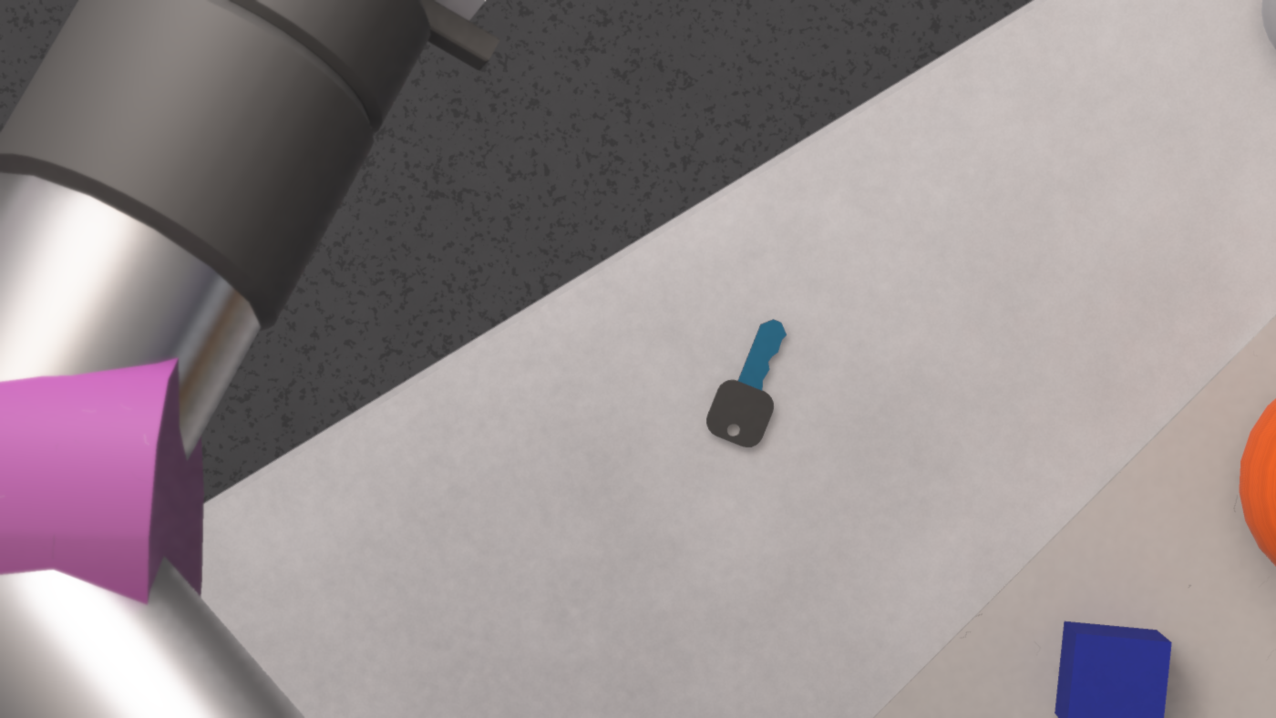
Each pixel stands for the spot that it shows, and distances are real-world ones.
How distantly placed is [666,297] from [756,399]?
4.2 centimetres

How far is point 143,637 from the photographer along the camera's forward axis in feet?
2.02

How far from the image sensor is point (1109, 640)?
3.300 ft

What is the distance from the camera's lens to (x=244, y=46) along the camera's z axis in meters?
0.66

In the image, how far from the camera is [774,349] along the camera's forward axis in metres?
1.03

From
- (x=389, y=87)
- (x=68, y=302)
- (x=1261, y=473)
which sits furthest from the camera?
(x=1261, y=473)

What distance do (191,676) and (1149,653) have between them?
46.1 cm

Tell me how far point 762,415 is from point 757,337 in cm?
2.4

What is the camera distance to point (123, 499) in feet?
2.05

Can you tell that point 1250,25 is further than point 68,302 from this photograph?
Yes

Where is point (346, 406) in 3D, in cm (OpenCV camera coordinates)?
(-15.2, 2.5, 173.2)

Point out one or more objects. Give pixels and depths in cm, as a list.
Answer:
- key (747,392): 103.0 cm

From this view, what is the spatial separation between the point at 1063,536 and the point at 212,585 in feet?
0.87

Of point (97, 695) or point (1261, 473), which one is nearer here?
point (97, 695)

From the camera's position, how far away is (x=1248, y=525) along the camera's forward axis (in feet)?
3.29

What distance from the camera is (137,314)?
2.133ft

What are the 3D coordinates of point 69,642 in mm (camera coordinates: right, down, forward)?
(-105, 52, 613)

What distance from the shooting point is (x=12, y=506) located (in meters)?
0.62
